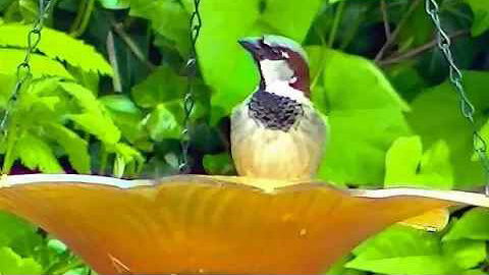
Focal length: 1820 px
What depth does the camera see the branch seen at column 420, row 49 at in cm? 142
For the spot at pixel column 214, row 17 and the spot at pixel column 26, row 198, how much farther from the camera is the first in cm? 41
How far away from the viewer does the leaf seen at column 356, row 116 sit in cm? 131
is the spot at pixel column 335, row 157 further away than 62 centimeters from cam
Write 1 for yes and 0 for no. 1
Find the real distance, not the image one, between the branch seen at column 420, row 49 and the leaf seen at column 356, row 116. (in cm) 13
